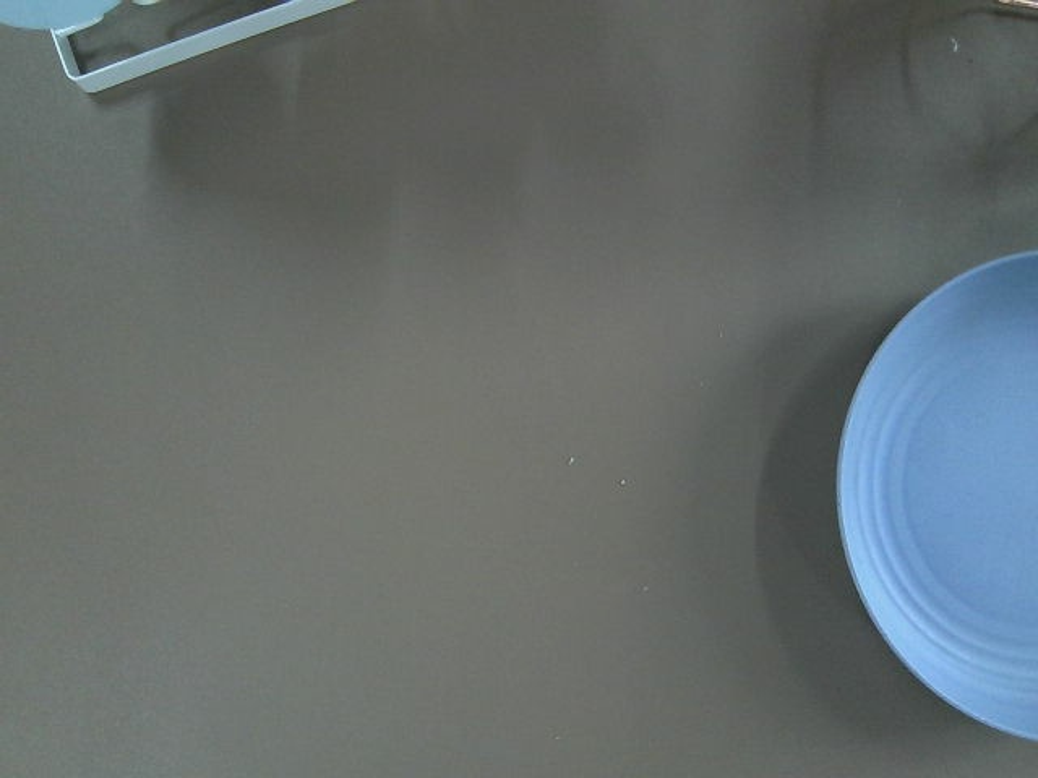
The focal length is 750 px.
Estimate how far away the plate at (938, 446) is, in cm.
34.3
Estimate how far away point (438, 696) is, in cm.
35.6
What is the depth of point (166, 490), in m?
0.357
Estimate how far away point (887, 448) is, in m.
0.363
